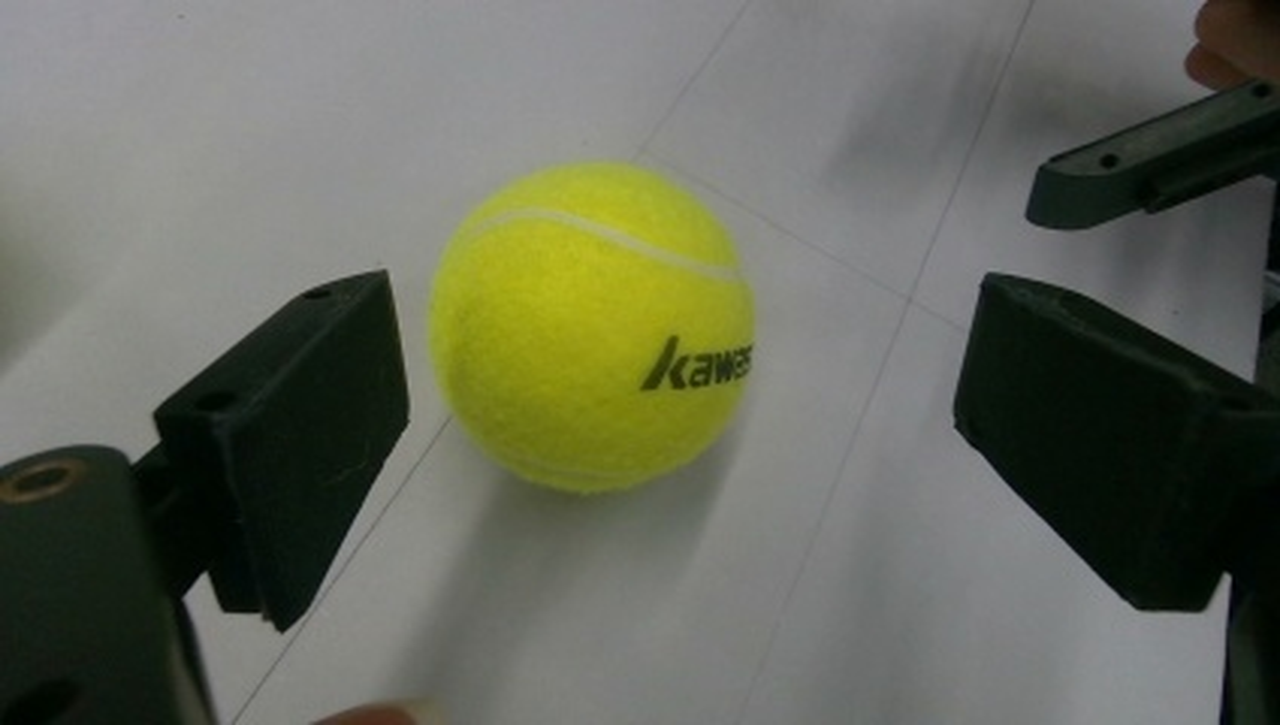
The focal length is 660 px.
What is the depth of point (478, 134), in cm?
19.2
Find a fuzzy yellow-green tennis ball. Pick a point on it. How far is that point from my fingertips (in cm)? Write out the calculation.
Where the fingertips would meet: at (669, 334), depth ~ 10.8 cm
Fuzzy yellow-green tennis ball: at (593, 321), depth ~ 10.6 cm
Forward = object depth - fingertip depth = 10.6 - 10.8 = -0.2 cm
Right of the fingertips ~ -1.2 cm
Down from the fingertips ~ -0.2 cm
Distance = sqrt(forward**2 + right**2 + down**2) = sqrt((-0.2)**2 + (-1.2)**2 + (-0.2)**2) = 1.2 cm
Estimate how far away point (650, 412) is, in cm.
11.2
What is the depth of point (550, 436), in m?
0.112
